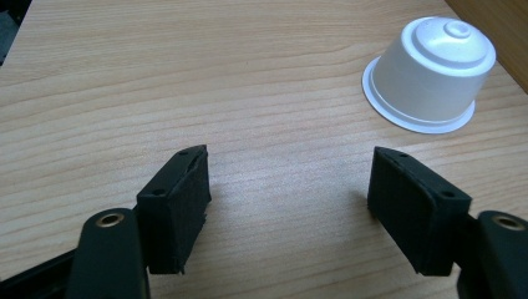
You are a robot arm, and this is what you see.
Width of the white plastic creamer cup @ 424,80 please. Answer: about 4.2cm
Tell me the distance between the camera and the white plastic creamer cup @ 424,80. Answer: about 11.2cm
